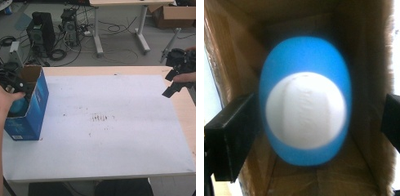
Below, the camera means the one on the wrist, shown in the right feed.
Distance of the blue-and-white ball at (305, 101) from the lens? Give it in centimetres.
~8.4 centimeters
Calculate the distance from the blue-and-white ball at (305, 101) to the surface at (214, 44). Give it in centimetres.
~5.9 centimeters
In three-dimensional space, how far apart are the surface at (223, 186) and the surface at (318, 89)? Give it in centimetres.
~31.2 centimeters
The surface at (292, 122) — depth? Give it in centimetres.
~8.7 centimeters
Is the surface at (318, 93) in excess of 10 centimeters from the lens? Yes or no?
no
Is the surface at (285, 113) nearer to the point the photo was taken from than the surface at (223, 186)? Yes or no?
yes
